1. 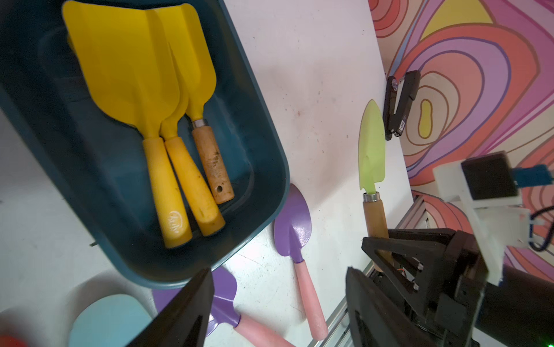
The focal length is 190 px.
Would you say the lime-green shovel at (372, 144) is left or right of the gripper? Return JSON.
{"result": "right"}
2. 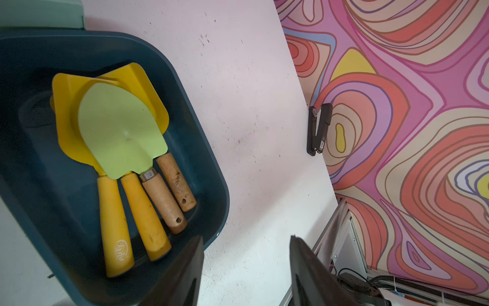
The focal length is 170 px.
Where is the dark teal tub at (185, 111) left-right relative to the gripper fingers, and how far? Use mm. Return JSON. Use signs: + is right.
{"right_mm": -78}
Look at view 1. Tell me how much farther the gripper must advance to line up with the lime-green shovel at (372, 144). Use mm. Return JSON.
{"result_mm": 154}
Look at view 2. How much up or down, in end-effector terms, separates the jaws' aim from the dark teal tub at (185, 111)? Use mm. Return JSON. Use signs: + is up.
{"up_mm": 30}
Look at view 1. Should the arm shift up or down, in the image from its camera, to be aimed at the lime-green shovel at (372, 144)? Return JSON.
{"result": "up"}
